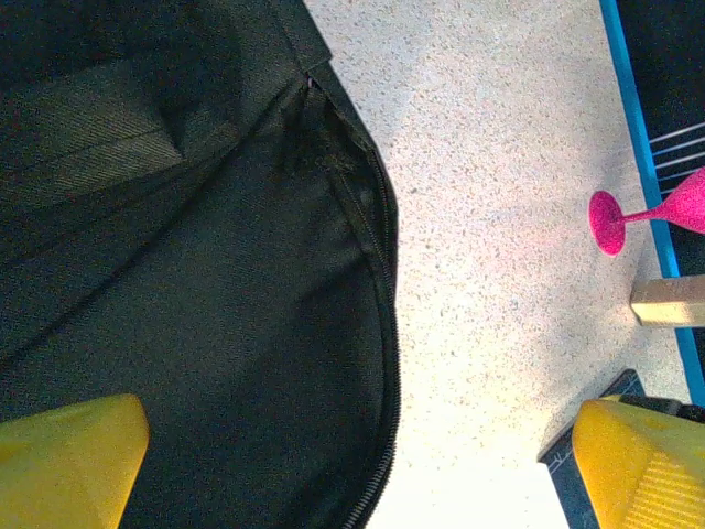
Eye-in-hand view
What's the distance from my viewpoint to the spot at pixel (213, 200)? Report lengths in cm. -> 19.9 centimeters
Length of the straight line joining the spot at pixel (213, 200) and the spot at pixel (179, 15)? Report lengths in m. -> 0.078 meters
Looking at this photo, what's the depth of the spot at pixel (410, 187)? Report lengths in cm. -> 33.1 centimeters
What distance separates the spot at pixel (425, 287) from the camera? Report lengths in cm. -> 32.5 centimeters
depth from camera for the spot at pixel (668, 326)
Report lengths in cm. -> 47.4 centimeters
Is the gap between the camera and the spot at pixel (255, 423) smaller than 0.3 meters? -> yes
